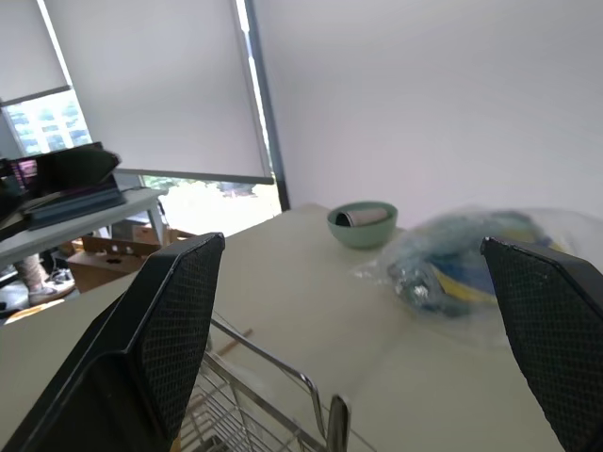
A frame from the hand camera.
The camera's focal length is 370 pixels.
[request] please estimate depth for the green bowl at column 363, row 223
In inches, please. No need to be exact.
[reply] 28 inches
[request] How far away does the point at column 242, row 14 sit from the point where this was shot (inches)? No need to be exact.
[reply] 41 inches
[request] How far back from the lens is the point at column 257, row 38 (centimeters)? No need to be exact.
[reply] 106 centimeters
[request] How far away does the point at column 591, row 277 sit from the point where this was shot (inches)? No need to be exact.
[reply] 3 inches
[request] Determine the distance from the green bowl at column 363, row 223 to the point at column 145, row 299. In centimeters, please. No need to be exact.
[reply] 66 centimeters
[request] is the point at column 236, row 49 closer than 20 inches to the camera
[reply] no
